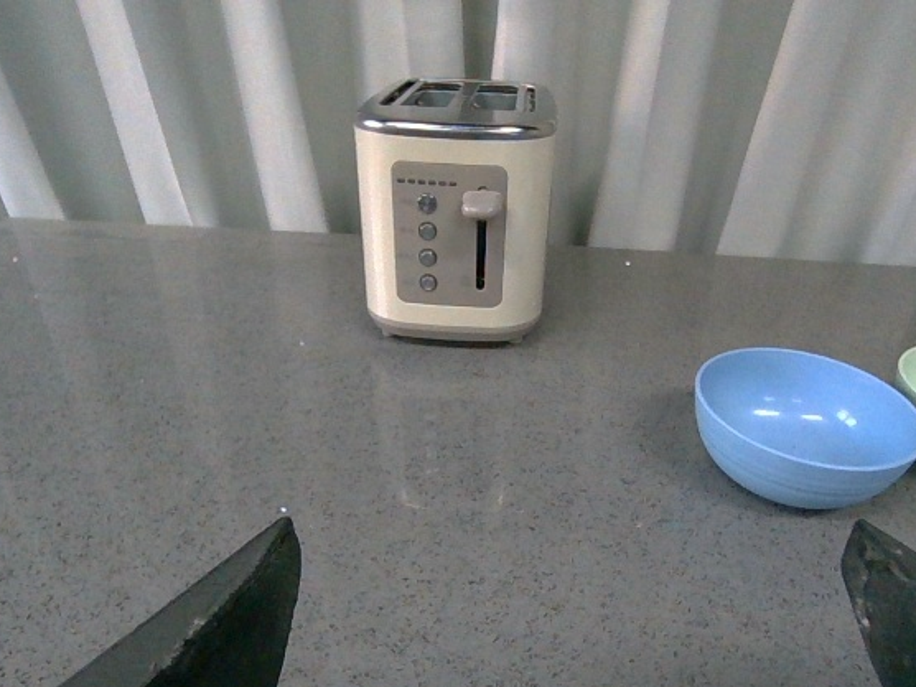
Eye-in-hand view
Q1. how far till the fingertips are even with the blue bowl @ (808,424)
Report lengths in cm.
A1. 30.9 centimetres in the pointing direction.

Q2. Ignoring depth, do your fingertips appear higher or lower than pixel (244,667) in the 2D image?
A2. In the 2D image, the fingertips appear higher than pixel (244,667).

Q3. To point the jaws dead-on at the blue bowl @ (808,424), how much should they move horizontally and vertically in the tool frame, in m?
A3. Go 0.204 metres right and 0.169 metres down.

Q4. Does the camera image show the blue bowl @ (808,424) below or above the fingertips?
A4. The blue bowl @ (808,424) appears above the fingertips in the camera image.

